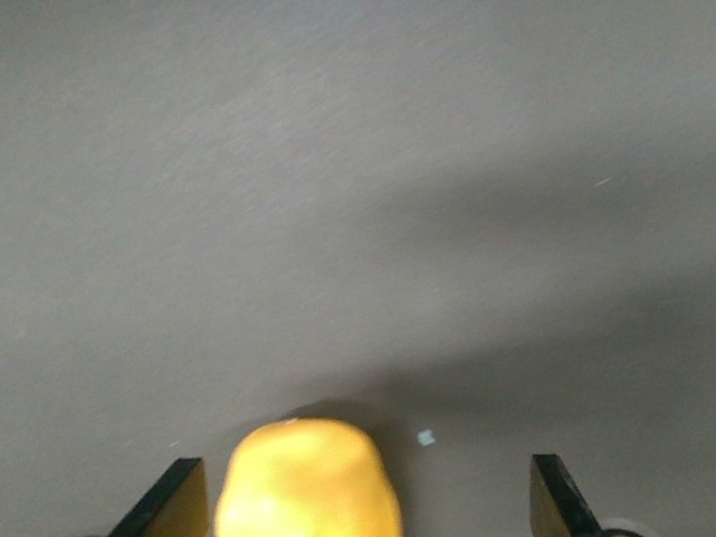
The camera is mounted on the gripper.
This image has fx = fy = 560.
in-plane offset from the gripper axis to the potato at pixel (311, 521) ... 2.2 centimetres to the left, then 2.1 centimetres down.
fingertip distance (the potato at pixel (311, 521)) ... 3.7 centimetres.
